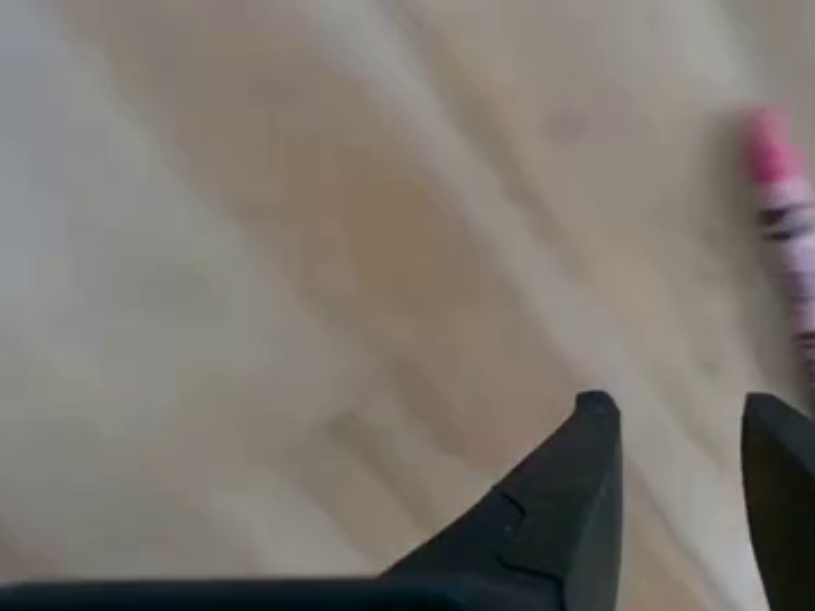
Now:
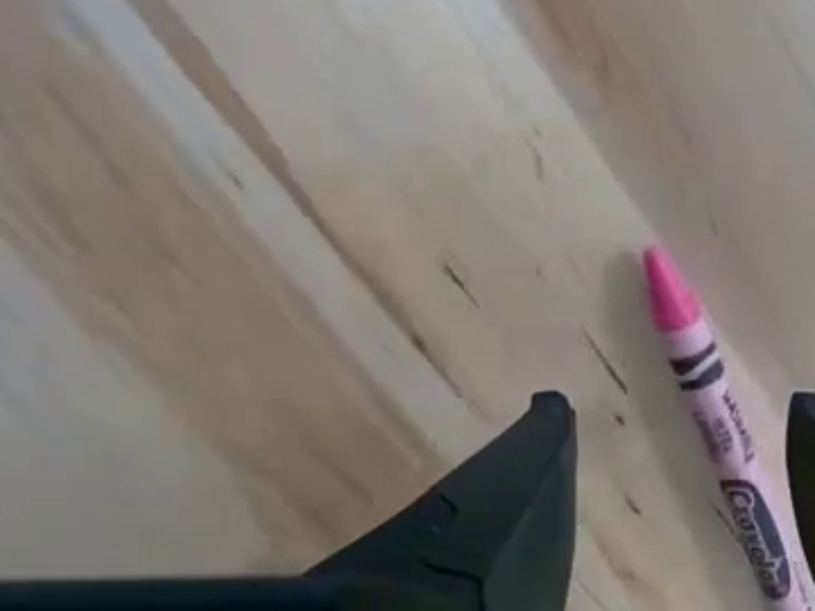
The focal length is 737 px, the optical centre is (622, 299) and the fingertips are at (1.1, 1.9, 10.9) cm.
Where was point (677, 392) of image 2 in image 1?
[762, 242]
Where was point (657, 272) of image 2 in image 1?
[759, 133]
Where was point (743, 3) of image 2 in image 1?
out of view
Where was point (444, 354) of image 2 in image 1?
[548, 205]
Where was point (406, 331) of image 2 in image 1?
[512, 184]
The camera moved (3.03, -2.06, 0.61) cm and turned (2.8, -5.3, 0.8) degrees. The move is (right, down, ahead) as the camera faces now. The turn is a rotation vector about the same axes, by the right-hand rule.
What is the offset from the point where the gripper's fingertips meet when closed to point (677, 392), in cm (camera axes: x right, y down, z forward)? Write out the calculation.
Match in image 1: (762, 242)
Lens distortion: small
Corrected for the turn = (762, 242) rotated by (-2.8, 5.3, -0.8) degrees = (833, 275)
Disparity in x = 833 − 677 = 156 px
Pixels from centre = 833 − 622 = 211 px
Depth = (focal length × move right − pixels from centre × move ahead) ÷ disparity = (737 × 3.03 − 211 × 0.61) ÷ 156 = (2233.11 − 128.71) ÷ 156 = 2104.4 ÷ 156 = 13.5 cm
Right of the camera = (x − centre x) × depth ÷ focal length = (677 − 622) × 13.5 ÷ 737 = 1.0 cm
Down from the camera = (y − centre y) × depth ÷ focal length = (392 − 299) × 13.5 ÷ 737 = 1.7 cm
Offset = (right, down, depth) − fingertips = (1.0, 1.7, 13.5) − (1.1, 1.9, 10.9) = (-0.1, -0.2, 2.6) cm
Would closing now pinch that exact spot? no
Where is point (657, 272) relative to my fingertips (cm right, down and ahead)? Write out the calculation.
Match in image 1: (759, 133)
Lens distortion: small
Corrected for the turn = (759, 133) rotated by (-2.8, 5.3, -0.8) degrees = (827, 165)
Disparity in x = 827 − 657 = 170 px
Pixels from centre = 827 − 622 = 205 px
Depth = (focal length × move right − pixels from centre × move ahead) ÷ disparity = (737 × 3.03 − 205 × 0.61) ÷ 170 = (2233.11 − 125.05) ÷ 170 = 2108.06 ÷ 170 = 12.4 cm
Right of the camera = (x − centre x) × depth ÷ focal length = (657 − 622) × 12.4 ÷ 737 = 0.6 cm
Down from the camera = (y − centre y) × depth ÷ focal length = (272 − 299) × 12.4 ÷ 737 = -0.5 cm
Offset = (right, down, depth) − fingertips = (0.6, -0.5, 12.4) − (1.1, 1.9, 10.9) = (-0.5, -2.4, 1.5) cm
Would closing now pinch that exact spot? no
